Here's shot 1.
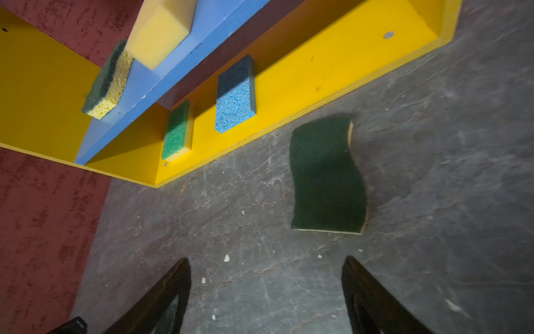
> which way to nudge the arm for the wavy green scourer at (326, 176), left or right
right
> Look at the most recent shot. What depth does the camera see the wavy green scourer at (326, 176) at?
18.8 centimetres
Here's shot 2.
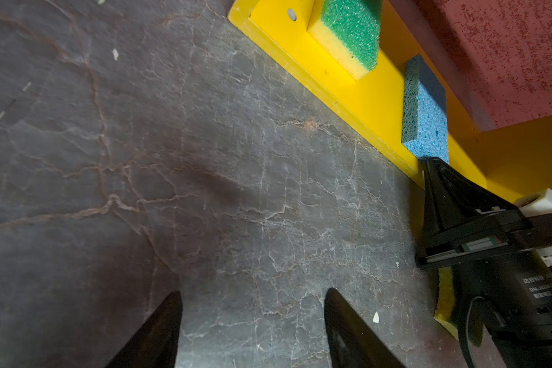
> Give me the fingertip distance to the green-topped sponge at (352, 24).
21.4 centimetres
